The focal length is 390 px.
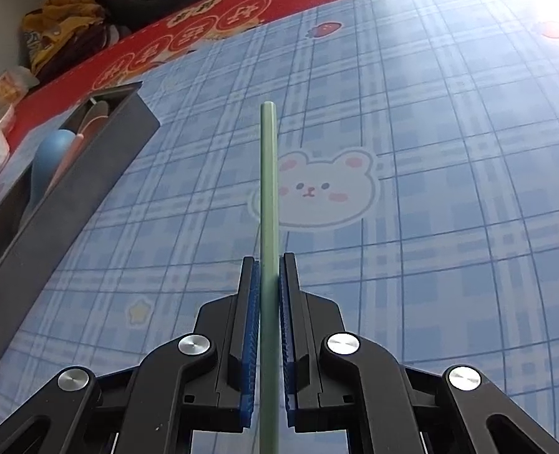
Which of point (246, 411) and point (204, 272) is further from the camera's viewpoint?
point (204, 272)

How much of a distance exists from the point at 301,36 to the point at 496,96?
18.2 centimetres

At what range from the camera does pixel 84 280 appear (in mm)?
221

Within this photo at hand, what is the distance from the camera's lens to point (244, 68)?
29.8cm

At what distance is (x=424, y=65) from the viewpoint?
205mm

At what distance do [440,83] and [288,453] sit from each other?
0.194m

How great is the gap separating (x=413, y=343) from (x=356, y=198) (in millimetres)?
73

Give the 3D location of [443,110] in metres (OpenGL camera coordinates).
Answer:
(0.085, 0.058, -0.180)

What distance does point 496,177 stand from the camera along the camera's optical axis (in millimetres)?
144

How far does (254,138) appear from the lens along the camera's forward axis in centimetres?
23.1

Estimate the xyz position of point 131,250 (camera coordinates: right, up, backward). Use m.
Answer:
(-0.087, -0.015, -0.219)

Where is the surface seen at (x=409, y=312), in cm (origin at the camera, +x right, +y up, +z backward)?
(4.7, -3.1, -13.2)

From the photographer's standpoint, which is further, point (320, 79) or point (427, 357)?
point (320, 79)

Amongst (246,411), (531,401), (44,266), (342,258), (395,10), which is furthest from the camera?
(395,10)

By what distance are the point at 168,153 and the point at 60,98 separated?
41.4 centimetres

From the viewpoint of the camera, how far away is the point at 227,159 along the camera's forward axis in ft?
0.760

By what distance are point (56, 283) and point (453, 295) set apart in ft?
0.789

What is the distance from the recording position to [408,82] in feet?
0.665

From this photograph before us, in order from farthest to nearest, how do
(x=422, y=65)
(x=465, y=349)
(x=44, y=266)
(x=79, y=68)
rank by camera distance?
(x=79, y=68), (x=44, y=266), (x=422, y=65), (x=465, y=349)

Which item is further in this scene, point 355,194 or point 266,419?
point 355,194

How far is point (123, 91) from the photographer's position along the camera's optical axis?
0.922 feet

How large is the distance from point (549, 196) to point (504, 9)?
16.6 centimetres

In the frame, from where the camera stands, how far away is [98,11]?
0.855 m
